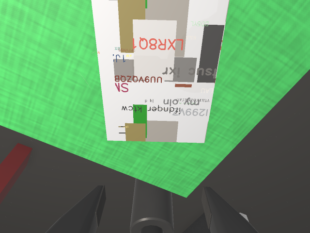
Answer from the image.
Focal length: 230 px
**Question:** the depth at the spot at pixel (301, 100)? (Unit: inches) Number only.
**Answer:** 48.5

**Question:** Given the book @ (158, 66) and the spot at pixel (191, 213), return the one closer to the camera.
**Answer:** book @ (158, 66)

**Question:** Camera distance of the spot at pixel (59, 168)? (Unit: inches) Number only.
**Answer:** 60.2

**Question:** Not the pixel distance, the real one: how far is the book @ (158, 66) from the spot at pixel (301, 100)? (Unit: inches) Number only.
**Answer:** 48.5

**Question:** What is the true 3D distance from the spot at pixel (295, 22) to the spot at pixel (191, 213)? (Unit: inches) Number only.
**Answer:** 67.8

